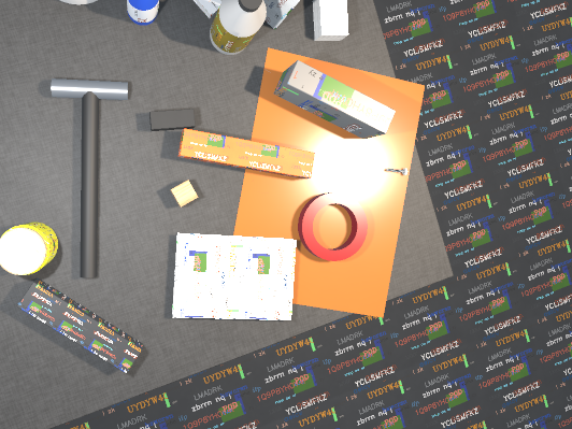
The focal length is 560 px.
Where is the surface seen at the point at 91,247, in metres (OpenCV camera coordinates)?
(-0.290, 0.050, 0.816)

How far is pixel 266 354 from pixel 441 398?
65.7 centimetres

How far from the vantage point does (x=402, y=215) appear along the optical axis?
0.971 metres

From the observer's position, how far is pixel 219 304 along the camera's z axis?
0.875 metres

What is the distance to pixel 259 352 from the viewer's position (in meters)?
1.850

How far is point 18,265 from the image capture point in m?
0.712

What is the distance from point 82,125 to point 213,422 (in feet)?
4.243

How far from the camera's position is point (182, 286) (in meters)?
0.859

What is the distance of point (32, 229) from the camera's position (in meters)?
0.730

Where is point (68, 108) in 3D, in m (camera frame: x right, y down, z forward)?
(-0.331, -0.161, 0.821)

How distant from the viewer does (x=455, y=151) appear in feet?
6.587

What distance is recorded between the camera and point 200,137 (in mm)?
836

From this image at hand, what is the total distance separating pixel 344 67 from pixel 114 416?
4.428ft

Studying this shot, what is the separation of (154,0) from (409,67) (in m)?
1.348

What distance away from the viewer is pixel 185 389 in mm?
1790

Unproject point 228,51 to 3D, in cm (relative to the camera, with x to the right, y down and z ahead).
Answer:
(-9.0, -25.4, 86.0)

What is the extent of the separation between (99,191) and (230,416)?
3.993ft
